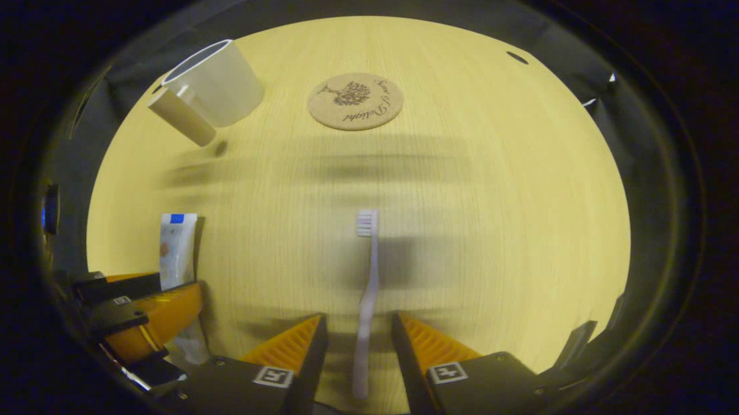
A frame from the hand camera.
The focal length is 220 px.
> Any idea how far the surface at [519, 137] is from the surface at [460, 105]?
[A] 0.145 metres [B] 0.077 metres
B
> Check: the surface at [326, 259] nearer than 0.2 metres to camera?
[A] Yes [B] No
A
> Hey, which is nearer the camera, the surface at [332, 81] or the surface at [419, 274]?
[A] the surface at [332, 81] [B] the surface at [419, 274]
B
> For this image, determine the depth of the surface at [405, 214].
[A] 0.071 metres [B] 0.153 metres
B
